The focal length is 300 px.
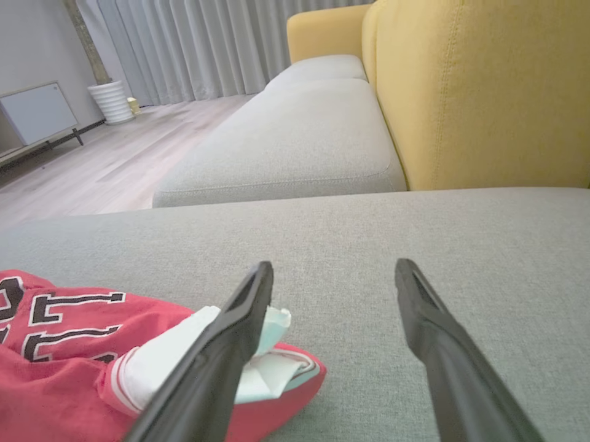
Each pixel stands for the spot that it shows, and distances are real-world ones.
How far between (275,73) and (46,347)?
12.600 feet

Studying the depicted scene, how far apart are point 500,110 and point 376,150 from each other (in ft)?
0.879

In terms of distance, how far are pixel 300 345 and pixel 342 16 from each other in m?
2.829

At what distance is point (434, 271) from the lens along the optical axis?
0.896 feet

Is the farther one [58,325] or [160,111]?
[160,111]

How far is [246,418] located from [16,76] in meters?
3.500

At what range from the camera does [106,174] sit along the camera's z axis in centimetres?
197.3

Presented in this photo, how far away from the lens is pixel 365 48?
194.6 centimetres

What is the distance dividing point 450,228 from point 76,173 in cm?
238.3

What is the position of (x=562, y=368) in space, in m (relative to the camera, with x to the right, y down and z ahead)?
(0.185, 0.102, 0.178)

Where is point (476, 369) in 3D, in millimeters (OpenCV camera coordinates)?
(40, 33, 60)

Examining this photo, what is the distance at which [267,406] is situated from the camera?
17.6cm

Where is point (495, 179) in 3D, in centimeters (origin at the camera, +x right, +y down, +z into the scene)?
(34.8, -7.4, 49.6)

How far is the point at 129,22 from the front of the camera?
3579mm

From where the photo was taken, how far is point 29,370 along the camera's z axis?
19.9 centimetres

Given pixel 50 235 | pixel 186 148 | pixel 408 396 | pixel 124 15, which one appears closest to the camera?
pixel 408 396

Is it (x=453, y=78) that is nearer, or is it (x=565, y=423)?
(x=565, y=423)

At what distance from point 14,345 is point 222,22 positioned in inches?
155.44

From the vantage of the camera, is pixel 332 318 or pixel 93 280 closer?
pixel 332 318

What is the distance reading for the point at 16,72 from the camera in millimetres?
2612

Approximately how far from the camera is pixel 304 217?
16.02 inches

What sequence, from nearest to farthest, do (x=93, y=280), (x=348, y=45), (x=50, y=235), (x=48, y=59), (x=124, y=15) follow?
(x=93, y=280) → (x=50, y=235) → (x=348, y=45) → (x=48, y=59) → (x=124, y=15)

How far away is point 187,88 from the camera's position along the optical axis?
3857 mm
